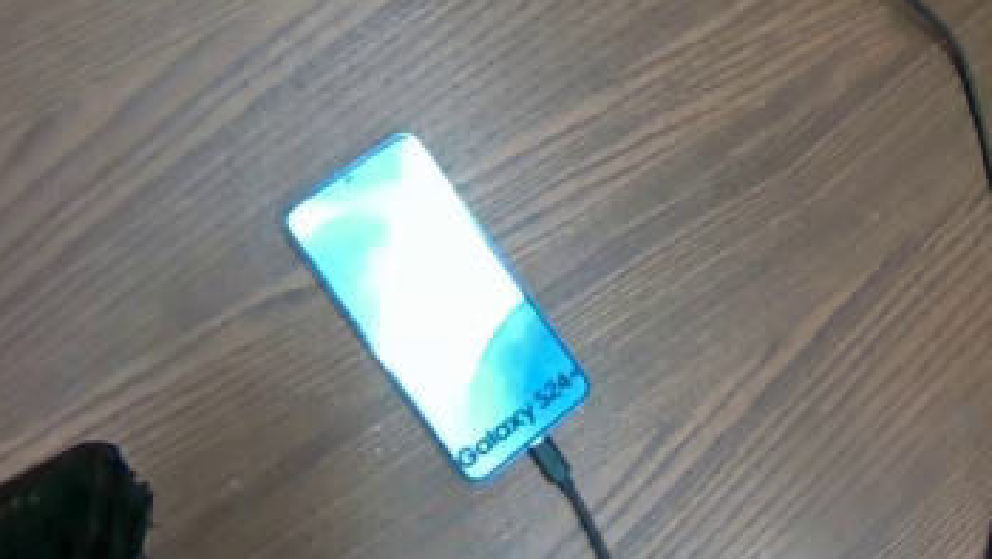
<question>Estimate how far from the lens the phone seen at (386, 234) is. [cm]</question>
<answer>44.3cm</answer>
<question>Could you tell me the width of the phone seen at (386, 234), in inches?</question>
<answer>2.9in</answer>
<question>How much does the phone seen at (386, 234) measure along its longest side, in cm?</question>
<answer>15.8cm</answer>
